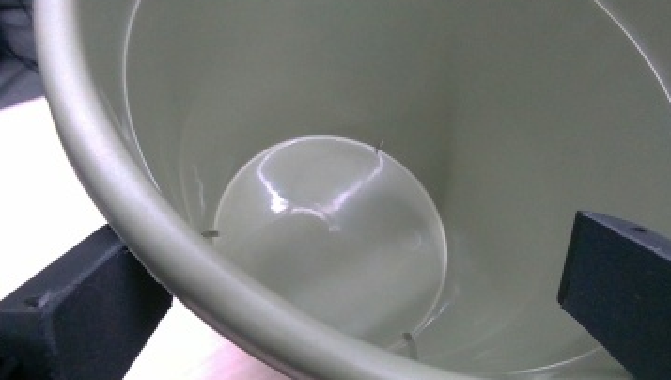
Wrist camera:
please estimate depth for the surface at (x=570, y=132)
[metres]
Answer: 0.179 metres.
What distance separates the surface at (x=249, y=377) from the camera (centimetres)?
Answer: 24.8 centimetres.
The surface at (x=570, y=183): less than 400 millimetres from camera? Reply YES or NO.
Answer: YES.
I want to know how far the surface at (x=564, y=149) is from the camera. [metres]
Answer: 0.179 metres.
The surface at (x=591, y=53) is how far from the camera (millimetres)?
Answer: 175 millimetres.
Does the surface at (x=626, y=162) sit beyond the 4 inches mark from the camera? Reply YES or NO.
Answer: YES.
